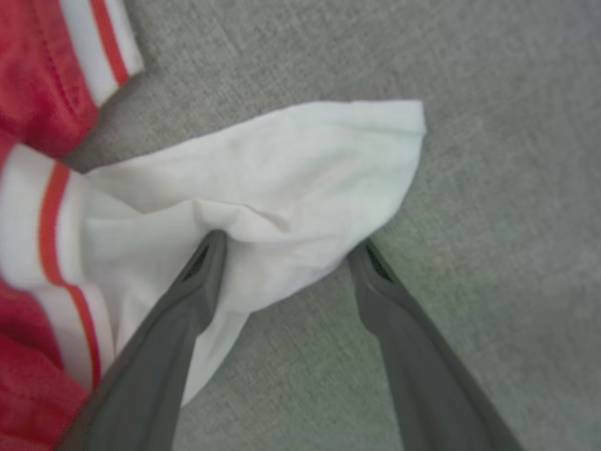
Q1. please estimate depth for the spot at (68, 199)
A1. 7.5 cm.

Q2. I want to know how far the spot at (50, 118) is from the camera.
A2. 7.3 cm.

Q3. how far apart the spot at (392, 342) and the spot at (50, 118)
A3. 10.3 cm.

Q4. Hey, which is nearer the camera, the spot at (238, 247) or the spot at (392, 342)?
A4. The spot at (392, 342).

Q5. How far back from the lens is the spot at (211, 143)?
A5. 8.2 cm.

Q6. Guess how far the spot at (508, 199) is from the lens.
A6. 9.0 cm.

